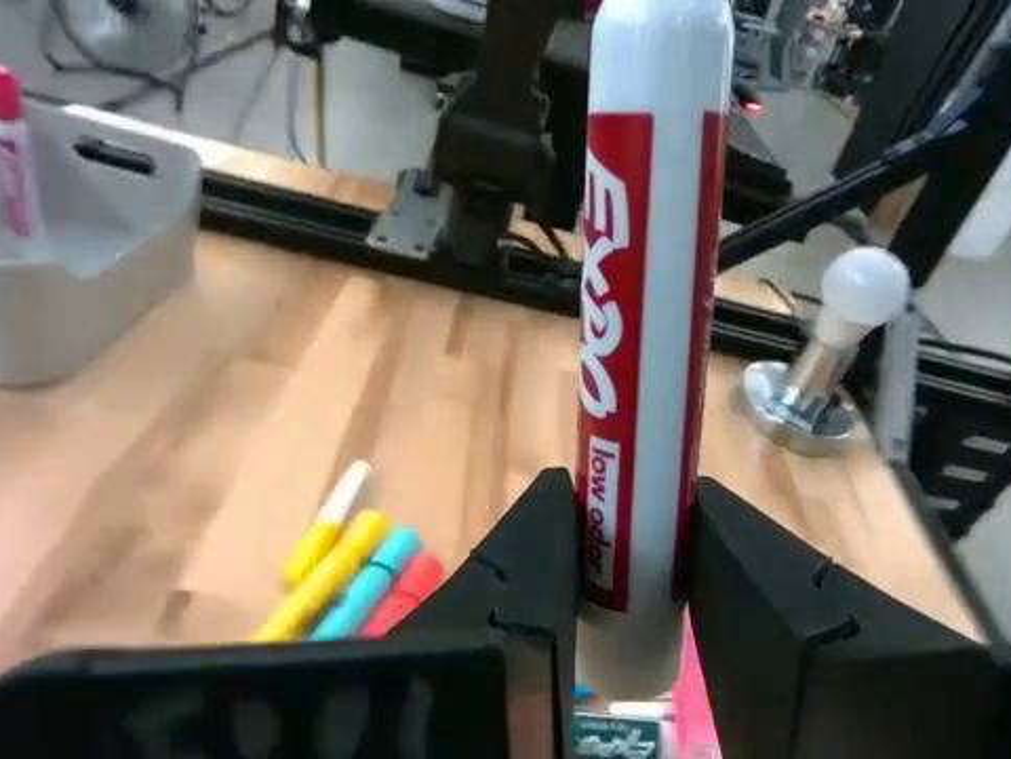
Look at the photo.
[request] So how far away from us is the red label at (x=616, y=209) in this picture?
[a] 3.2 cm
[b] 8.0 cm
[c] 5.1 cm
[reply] [b]
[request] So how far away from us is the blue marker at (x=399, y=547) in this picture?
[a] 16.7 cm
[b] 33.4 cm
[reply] [b]
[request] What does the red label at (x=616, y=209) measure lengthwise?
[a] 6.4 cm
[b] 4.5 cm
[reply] [a]
